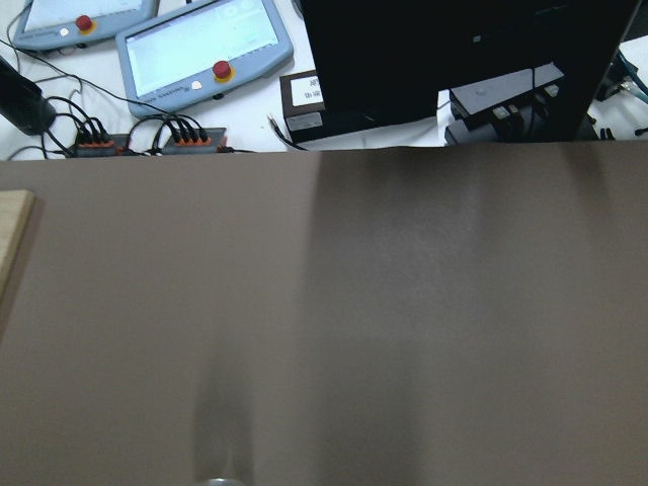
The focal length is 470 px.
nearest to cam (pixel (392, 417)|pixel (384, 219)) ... Pixel (392, 417)
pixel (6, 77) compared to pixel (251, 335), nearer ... Pixel (251, 335)
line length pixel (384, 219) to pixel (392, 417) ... 0.217 m
